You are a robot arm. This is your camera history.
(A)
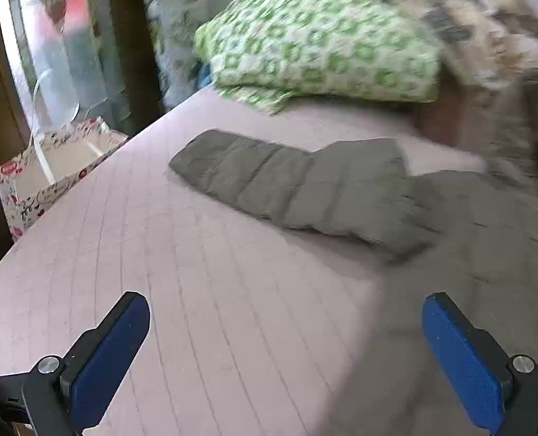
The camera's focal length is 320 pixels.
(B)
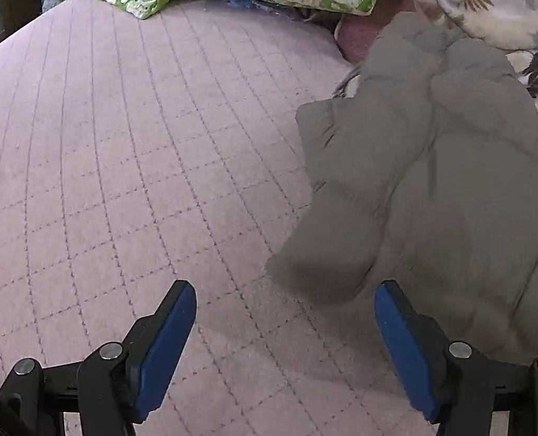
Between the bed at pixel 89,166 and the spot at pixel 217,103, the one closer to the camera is the bed at pixel 89,166.
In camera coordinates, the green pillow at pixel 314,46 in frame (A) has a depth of 55.4 cm.
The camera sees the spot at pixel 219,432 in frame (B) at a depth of 15.4 cm.
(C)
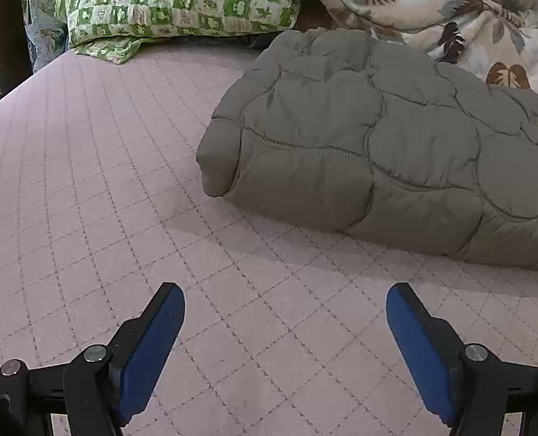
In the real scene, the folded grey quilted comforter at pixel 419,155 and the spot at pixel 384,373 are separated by 16.0 cm, point to point.
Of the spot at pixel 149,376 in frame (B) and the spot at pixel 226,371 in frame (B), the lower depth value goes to the spot at pixel 149,376 in frame (B).
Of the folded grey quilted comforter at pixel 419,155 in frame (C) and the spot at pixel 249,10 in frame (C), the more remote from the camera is the spot at pixel 249,10 in frame (C).
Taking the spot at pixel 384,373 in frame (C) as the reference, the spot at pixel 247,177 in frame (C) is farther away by 4.2 cm.
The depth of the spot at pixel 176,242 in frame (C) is 26.1 cm.
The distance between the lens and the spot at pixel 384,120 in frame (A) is 62.9 cm.
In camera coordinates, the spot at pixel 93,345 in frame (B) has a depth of 16.5 cm.
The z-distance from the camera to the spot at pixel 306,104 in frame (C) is 24.1 cm.
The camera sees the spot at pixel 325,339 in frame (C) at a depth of 21.2 cm.
